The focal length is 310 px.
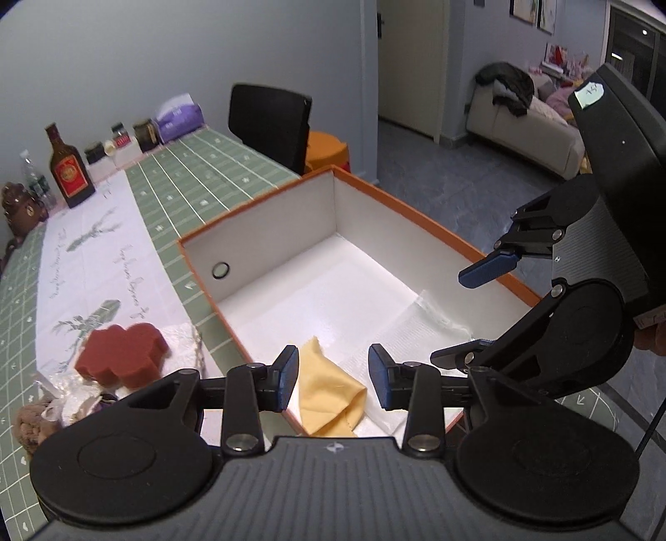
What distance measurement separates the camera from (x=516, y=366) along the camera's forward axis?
0.402 feet

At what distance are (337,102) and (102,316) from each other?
1.295 m

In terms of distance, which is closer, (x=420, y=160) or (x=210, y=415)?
(x=210, y=415)

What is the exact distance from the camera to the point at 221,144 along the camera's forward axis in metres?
0.733

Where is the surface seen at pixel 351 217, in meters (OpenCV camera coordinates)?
(0.022, -0.081, 0.410)

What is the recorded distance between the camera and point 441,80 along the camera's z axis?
6.308 feet

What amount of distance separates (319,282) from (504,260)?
251mm

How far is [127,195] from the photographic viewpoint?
61.3 cm

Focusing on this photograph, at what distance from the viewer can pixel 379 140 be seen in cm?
233.2

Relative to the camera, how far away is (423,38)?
1.778 metres

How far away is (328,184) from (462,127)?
7.805ft

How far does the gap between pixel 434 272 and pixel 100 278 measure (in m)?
0.531

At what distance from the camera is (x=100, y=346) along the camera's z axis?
27.8cm

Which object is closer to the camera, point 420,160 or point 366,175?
point 366,175

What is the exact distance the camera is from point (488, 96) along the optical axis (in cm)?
189.7

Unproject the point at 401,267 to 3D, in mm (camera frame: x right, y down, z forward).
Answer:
(81, -13, 381)

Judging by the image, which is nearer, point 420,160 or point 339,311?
point 339,311
